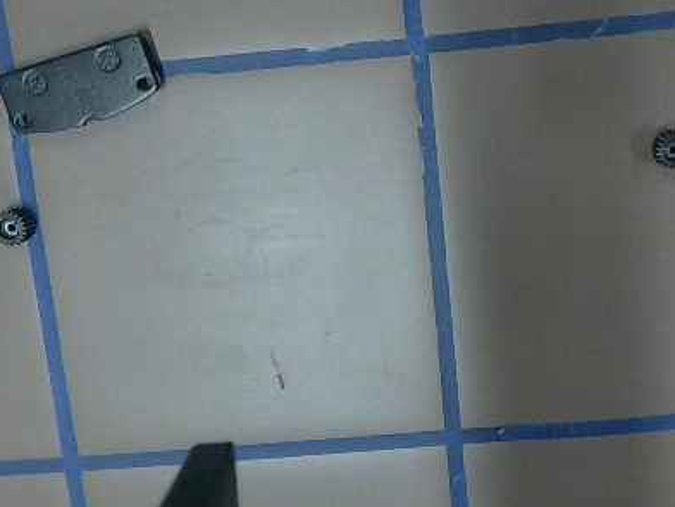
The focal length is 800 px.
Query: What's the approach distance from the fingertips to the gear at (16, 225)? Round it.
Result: 31 cm
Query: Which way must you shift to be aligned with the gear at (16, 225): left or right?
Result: left
